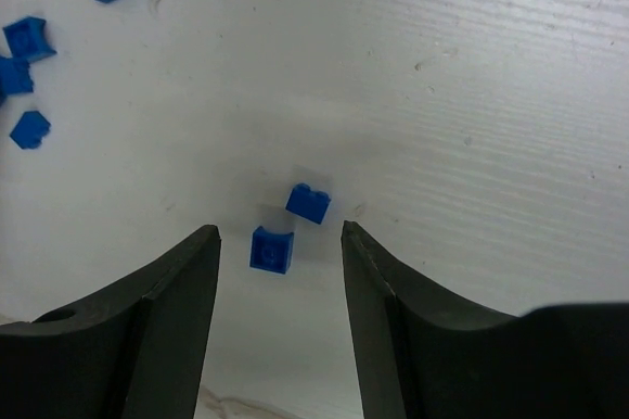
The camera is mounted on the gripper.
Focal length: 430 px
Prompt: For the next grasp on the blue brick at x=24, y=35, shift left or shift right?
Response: Left

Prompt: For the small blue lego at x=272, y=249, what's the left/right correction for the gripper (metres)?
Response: 0.004 m left

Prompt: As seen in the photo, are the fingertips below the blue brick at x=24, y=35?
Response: Yes

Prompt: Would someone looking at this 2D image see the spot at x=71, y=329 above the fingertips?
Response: No

